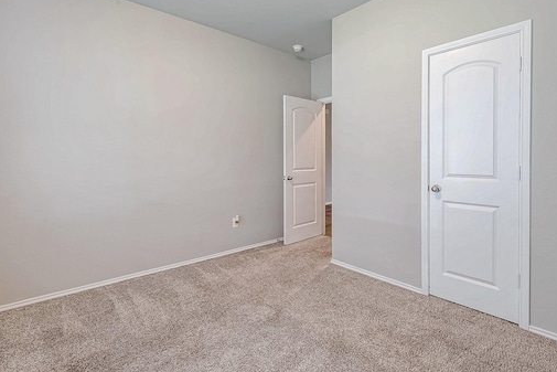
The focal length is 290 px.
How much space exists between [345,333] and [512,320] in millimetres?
1184

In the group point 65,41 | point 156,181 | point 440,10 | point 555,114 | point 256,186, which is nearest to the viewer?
point 555,114

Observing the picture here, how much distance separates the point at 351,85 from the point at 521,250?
200 cm

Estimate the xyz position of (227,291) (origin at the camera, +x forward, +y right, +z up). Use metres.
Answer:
(2.64, -0.43, -0.93)

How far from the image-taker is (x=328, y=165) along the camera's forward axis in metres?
7.03

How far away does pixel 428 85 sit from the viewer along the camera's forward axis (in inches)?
89.2

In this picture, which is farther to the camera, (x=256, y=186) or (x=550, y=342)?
(x=256, y=186)

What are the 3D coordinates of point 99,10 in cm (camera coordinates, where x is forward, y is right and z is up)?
(266, -162, 161)

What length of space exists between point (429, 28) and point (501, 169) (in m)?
1.28

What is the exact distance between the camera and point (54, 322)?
7.41 feet

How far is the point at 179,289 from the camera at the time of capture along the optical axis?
2729 mm

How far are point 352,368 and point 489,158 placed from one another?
169 cm

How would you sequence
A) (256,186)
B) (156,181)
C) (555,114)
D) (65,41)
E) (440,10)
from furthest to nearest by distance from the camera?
(256,186) → (156,181) → (65,41) → (440,10) → (555,114)

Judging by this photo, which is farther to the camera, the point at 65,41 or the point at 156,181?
the point at 156,181

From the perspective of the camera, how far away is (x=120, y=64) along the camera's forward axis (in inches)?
110

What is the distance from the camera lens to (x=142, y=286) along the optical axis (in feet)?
9.27

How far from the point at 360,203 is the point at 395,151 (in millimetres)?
655

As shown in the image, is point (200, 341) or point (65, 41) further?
point (65, 41)

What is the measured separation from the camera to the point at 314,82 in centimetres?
432

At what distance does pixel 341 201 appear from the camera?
122 inches

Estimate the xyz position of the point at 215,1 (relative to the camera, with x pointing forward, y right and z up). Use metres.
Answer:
(2.74, -0.60, 1.80)

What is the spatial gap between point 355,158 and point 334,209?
637mm

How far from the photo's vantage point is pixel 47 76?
247 cm
